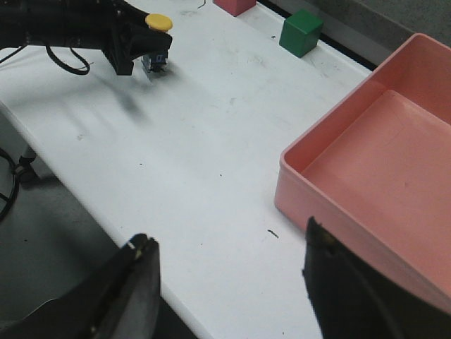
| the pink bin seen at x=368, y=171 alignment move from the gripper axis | Right: 19.1 centimeters, down: 10.8 centimeters. |
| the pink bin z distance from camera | 47.3 centimeters. |
